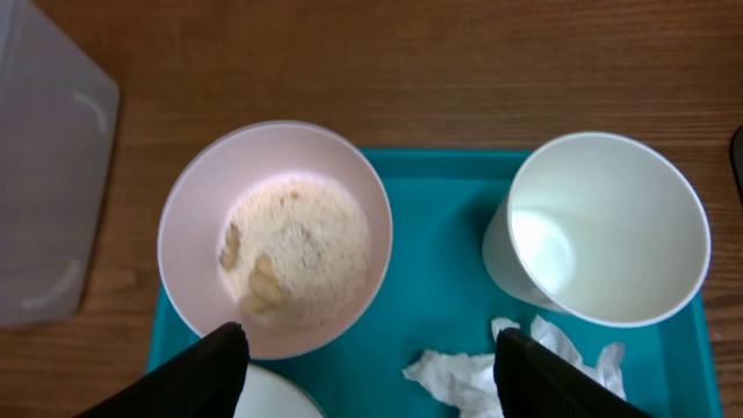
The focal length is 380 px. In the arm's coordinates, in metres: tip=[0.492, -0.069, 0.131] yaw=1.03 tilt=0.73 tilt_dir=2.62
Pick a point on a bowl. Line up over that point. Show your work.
Bowl: at (276, 149)
Where the gripper would land: (376, 326)
Gap right in the picture ≈ -0.055 m
Gap up in the picture ≈ 0.095 m
Picture right, in the arm's axes = (cos(yaw), sin(yaw)) = (cos(1.03), sin(1.03)) = (0.515, 0.857)
Picture up, in the arm's axes = (-sin(yaw), cos(yaw)) = (-0.857, 0.515)
Move = gap right × picture right + gap up × picture up = -0.055 × (0.515, 0.857) + 0.095 × (-0.857, 0.515) = (-0.110, 0.002) m
New position = tip + move = (0.492, -0.069) + (-0.110, 0.002) = (0.382, -0.067) m
Distance to move = √((-0.110)² + 0.002²) = 0.110 m
Lined up to begin with (within 0.02 m)? 0.110 ≥ 0.02, so no
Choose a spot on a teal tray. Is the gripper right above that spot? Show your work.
Teal tray: at (439, 300)
Where the gripper would land: (376, 326)
Gap right in the picture ≈ 0.037 m
Gap up in the picture ≈ 0.015 m
Picture right, in the arm's axes = (cos(yaw), sin(yaw)) = (cos(1.03), sin(1.03)) = (0.515, 0.857)
Picture up, in the arm's axes = (-sin(yaw), cos(yaw)) = (-0.857, 0.515)
Move = gap right × picture right + gap up × picture up = 0.037 × (0.515, 0.857) + 0.015 × (-0.857, 0.515) = (0.006, 0.039) m
New position = tip + move = (0.492, -0.069) + (0.006, 0.039) = (0.498, -0.030) m
Distance to move = √(0.006² + 0.039²) = 0.039 m
Lined up (within 0.02 m)? 0.039 ≥ 0.02, so no
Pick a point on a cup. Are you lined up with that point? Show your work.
Cup: at (597, 245)
Where the gripper would land: (376, 326)
Gap right in the picture ≈ 0.117 m
Gap up in the picture ≈ 0.042 m
Picture right, in the arm's axes = (cos(yaw), sin(yaw)) = (cos(1.03), sin(1.03)) = (0.515, 0.857)
Picture up, in the arm's axes = (-sin(yaw), cos(yaw)) = (-0.857, 0.515)
Move = gap right × picture right + gap up × picture up = 0.117 × (0.515, 0.857) + 0.042 × (-0.857, 0.515) = (0.024, 0.122) m
New position = tip + move = (0.492, -0.069) + (0.024, 0.122) = (0.516, 0.053) m
Distance to move = √(0.024² + 0.122²) = 0.124 m
Lined up (within 0.02 m)? 0.124 ≥ 0.02, so no
